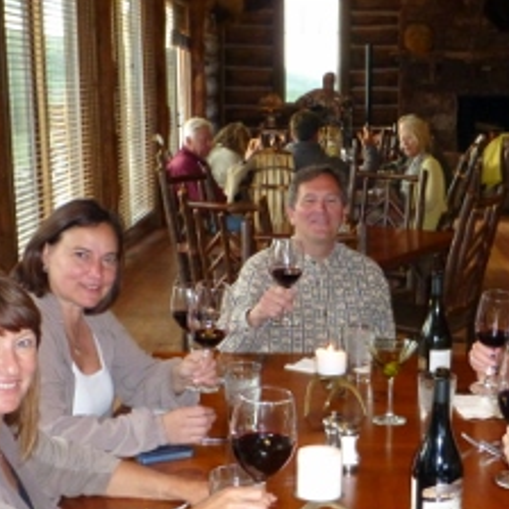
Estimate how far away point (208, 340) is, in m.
2.346
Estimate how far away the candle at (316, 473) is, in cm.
181.0
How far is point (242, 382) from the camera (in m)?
2.387
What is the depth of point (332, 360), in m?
2.573
